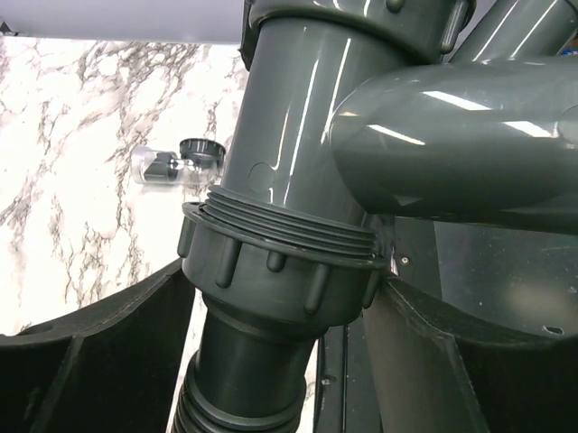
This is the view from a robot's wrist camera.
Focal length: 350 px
farther from viewpoint the spot at (521, 208) vs the spot at (120, 232) = spot at (120, 232)
